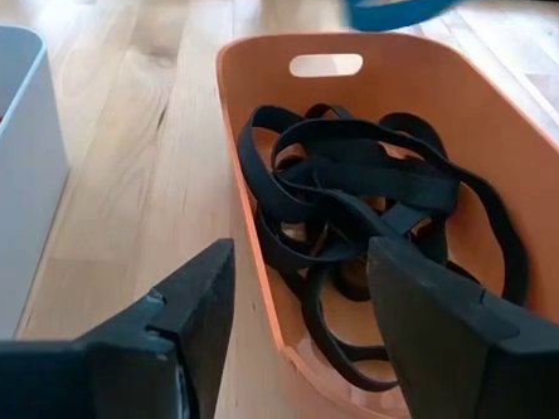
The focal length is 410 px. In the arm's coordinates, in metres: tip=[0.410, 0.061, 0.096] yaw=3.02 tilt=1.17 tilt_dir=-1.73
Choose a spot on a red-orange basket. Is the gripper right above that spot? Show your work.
Red-orange basket: pixel (511, 181)
Going straight down, the gripper lands at: (263, 395)
Gap right in the picture ~ 0.124 m
Gap up in the picture ~ 0.090 m
Picture right, in the arm's axes = (cos(yaw), sin(yaw)) = (cos(3.02), sin(3.02)) = (-0.993, 0.121)
Picture up, in the arm's axes = (-sin(yaw), cos(yaw)) = (-0.121, -0.993)
Move = gap right * picture right + gap up * picture up = 0.124 * (-0.993, 0.121) + 0.090 * (-0.121, -0.993) = (-0.134, -0.074) m
Target = tip + move = (0.410, 0.061) + (-0.134, -0.074) = (0.276, -0.013) m
Length of the move = sqrt((-0.134)**2 + (-0.074)**2) = 0.153 m
Lined up (within 0.02 m)? 0.153 >= 0.02, so no
